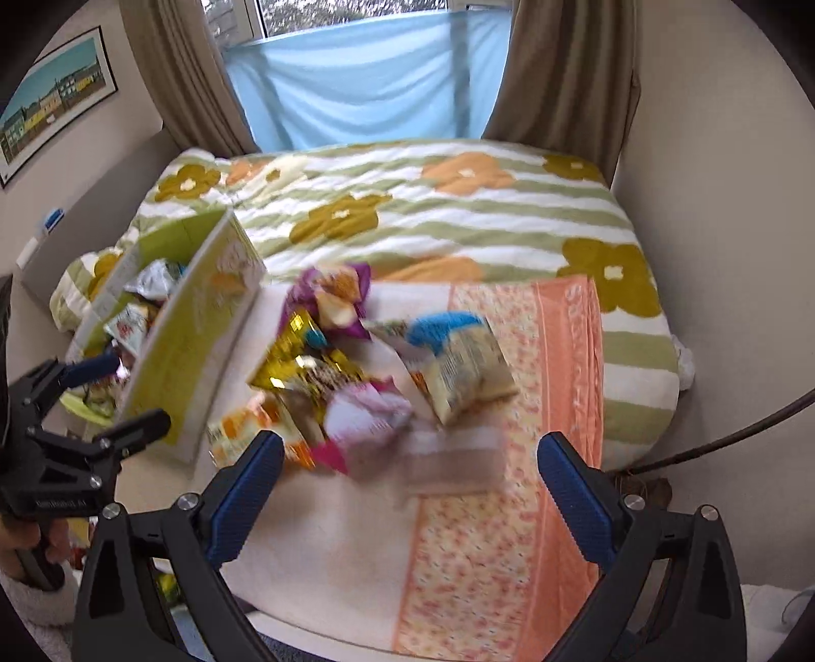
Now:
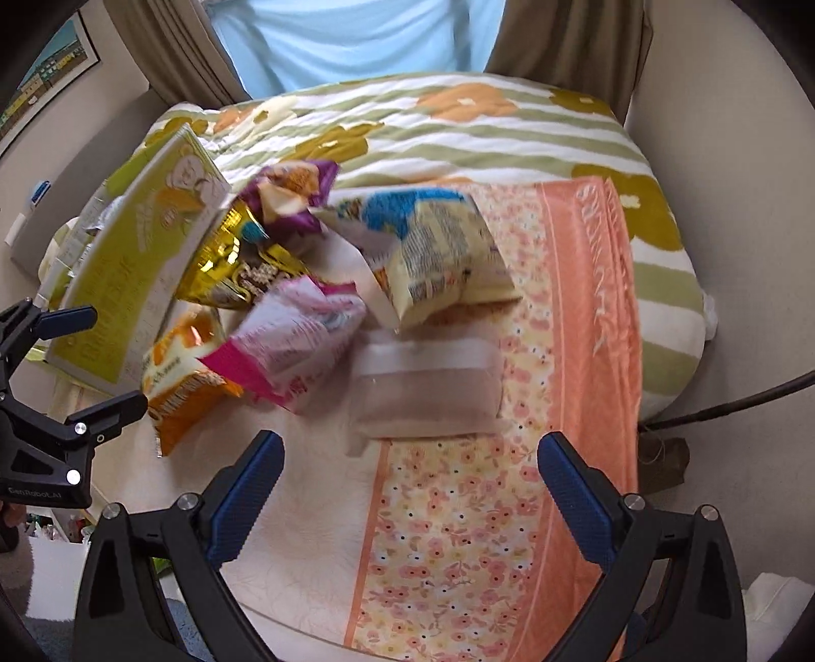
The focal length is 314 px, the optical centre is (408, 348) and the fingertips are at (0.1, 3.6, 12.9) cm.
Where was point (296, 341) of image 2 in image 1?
[369, 436]
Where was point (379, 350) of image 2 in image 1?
[420, 436]
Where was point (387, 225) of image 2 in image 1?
[425, 344]
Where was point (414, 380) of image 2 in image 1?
[445, 457]
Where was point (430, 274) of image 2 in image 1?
[460, 387]
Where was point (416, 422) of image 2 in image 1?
[446, 484]
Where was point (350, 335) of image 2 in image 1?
[401, 426]
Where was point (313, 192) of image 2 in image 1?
[355, 297]
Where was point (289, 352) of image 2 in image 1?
[362, 443]
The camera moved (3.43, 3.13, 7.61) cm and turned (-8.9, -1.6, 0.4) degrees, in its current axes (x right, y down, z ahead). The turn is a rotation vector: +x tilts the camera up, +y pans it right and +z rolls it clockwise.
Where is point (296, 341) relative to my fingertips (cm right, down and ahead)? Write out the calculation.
Match in image 1: (369, 436)
Lens distortion: small
With the camera's turn undone = (369, 436) rotated by (8.9, 1.6, -0.4) degrees = (379, 385)
Disparity in x = 379 - 296 = 83 px
Pixels from centre = 379 - 408 = -29 px
Depth = (focal length × move right - pixels from centre × move ahead) / disparity = (314 × 3.43 - (-29) × 7.61) / 83 = (1077.02 - (-220.69)) / 83 = 1297.71 / 83 = 15.6 cm
Right of the camera ≈ -5.9 cm
Down from the camera ≈ -0.3 cm
Offset = (right, down, depth) - fingertips = (-5.9, -0.3, 15.6) - (0.1, 3.6, 12.9) = (-6.0, -3.9, 2.7) cm
Is that point where the fingertips would close? no
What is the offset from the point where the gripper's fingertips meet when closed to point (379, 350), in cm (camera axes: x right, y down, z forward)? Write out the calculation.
Match in image 1: (420, 436)
Lens distortion: small
With the camera's turn undone = (420, 436) rotated by (8.9, 1.6, -0.4) degrees = (429, 385)
Disparity in x = 429 - 379 = 50 px
Pixels from centre = 429 - 408 = 21 px
Depth = (focal length × move right - pixels from centre × move ahead) / disparity = (314 × 3.43 - 21 × 7.61) / 50 = (1077.02 - 159.81) / 50 = 917.21 / 50 = 18.3 cm
Right of the camera = (x - centre x) × depth / focal length = (379 - 408) × 18.3 / 314 = -1.7 cm
Down from the camera = (y - centre y) × depth / focal length = (350 - 348) × 18.3 / 314 = 0.1 cm
Offset = (right, down, depth) - fingertips = (-1.7, 0.1, 18.3) - (0.1, 3.6, 12.9) = (-1.8, -3.5, 5.4) cm
Is that point where the fingertips would close? no
